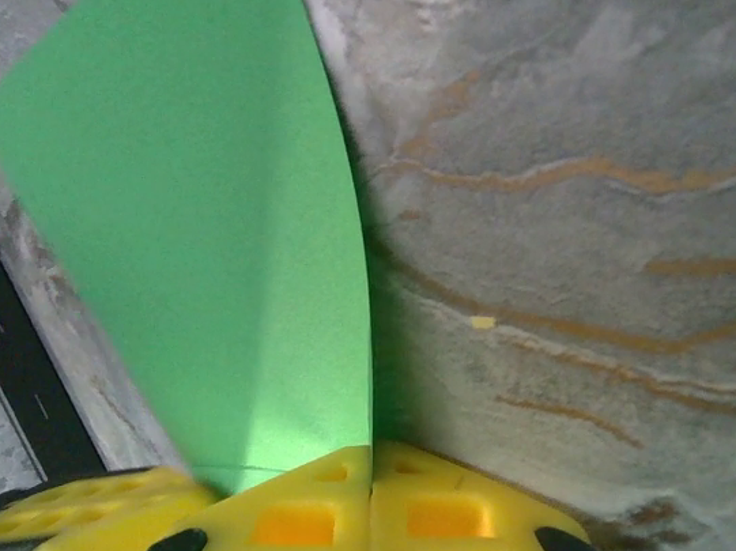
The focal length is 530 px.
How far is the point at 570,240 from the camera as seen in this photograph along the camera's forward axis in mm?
54

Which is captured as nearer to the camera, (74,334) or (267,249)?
(267,249)

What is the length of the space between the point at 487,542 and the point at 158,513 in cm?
9.8

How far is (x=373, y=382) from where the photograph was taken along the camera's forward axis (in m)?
0.092

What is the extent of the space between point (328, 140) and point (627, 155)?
0.134ft

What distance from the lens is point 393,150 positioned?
0.067 meters

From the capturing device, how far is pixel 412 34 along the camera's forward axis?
0.059 metres

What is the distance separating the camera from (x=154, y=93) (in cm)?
10.0

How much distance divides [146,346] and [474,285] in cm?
11.3

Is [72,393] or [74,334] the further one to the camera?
[72,393]

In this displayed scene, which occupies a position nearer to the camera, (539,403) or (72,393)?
(539,403)

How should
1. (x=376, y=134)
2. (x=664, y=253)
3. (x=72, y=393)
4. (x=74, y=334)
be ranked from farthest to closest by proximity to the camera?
(x=72, y=393) → (x=74, y=334) → (x=376, y=134) → (x=664, y=253)

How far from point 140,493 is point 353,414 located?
0.269ft

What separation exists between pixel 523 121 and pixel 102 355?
0.882 ft

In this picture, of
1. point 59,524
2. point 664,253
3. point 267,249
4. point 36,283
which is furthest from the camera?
point 36,283

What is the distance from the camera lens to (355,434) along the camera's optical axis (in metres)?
0.097

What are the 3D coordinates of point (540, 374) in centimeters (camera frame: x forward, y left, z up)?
(6.4, -2.1, -1.2)

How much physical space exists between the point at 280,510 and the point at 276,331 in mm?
37

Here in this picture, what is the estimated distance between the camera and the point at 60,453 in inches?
17.32

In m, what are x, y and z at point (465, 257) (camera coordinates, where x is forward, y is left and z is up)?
(0.066, -0.012, 0.002)

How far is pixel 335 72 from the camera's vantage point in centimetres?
7.0

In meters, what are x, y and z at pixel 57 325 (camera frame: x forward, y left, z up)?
(0.346, 0.204, -0.033)

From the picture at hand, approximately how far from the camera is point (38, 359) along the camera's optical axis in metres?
0.444
